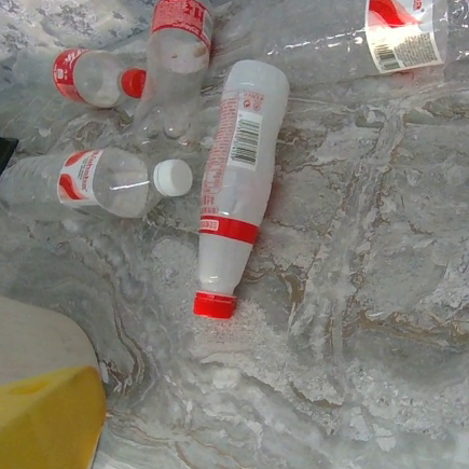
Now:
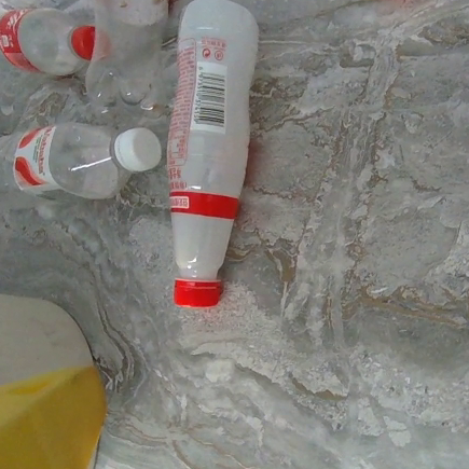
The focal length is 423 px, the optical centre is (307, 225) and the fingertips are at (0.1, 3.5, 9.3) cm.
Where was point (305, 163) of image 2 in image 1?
[319, 202]
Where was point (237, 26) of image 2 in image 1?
[274, 85]
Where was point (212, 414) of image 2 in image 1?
[216, 418]
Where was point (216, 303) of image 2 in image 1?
[229, 317]
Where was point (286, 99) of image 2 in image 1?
[306, 148]
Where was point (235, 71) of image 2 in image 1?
[268, 121]
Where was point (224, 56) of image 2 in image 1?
[261, 108]
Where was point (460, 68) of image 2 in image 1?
[455, 137]
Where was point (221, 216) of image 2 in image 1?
[244, 240]
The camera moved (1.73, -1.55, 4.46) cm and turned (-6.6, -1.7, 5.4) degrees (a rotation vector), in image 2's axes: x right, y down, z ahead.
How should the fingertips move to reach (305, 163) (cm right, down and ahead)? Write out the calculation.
In image 1: (319, 202)
Lens distortion: small
Corrected for the turn = (319, 202) rotated by (6.6, 1.7, -5.4) degrees = (327, 151)
Parallax in x = 327 - 305 = 22 px
Pixels from centre = 327 - 307 = 20 px
Depth = (focal length × move right - pixels from centre × move ahead) / parallax = (423 × 1.73 - 20 × 4.46) / 22 = (731.79 - 89.2) / 22 = 642.59 / 22 = 29.2 cm
Right of the camera = (x - centre x) × depth / focal length = (305 - 307) × 29.2 / 423 = -0.1 cm
Down from the camera = (y - centre y) × depth / focal length = (163 - 225) × 29.2 / 423 = -4.3 cm
Offset = (right, down, depth) - fingertips = (-0.1, -4.3, 29.2) - (0.1, 3.5, 9.3) = (-0.2, -7.8, 19.9) cm
Between the fingers? no
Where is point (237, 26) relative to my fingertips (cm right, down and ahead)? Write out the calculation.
In image 1: (274, 85)
Lens distortion: small
Corrected for the turn = (274, 85) rotated by (6.6, 1.7, -5.4) degrees = (269, 32)
Parallax in x = 269 - 237 = 32 px
Pixels from centre = 269 - 307 = -38 px
Depth = (focal length × move right - pixels from centre × move ahead) / parallax = (423 × 1.73 - (-38) × 4.46) / 32 = (731.79 - (-169.48)) / 32 = 901.27 / 32 = 28.2 cm
Right of the camera = (x - centre x) × depth / focal length = (237 - 307) × 28.2 / 423 = -4.7 cm
Down from the camera = (y - centre y) × depth / focal length = (26 - 225) × 28.2 / 423 = -13.3 cm
Offset = (right, down, depth) - fingertips = (-4.7, -13.3, 28.2) - (0.1, 3.5, 9.3) = (-4.8, -16.8, 18.9) cm
Between the fingers? no
